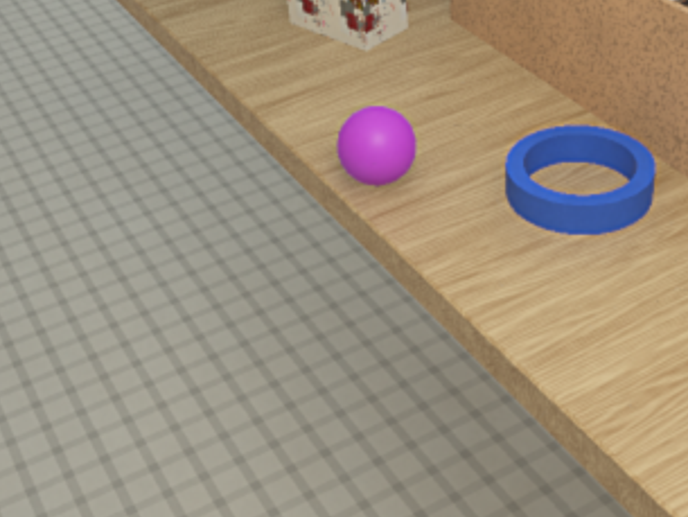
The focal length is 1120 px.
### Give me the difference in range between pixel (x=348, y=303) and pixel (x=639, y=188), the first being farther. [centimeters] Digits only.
98.6

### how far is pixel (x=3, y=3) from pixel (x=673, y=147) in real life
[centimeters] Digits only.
229.6

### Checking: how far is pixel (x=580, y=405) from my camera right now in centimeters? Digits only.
62.2

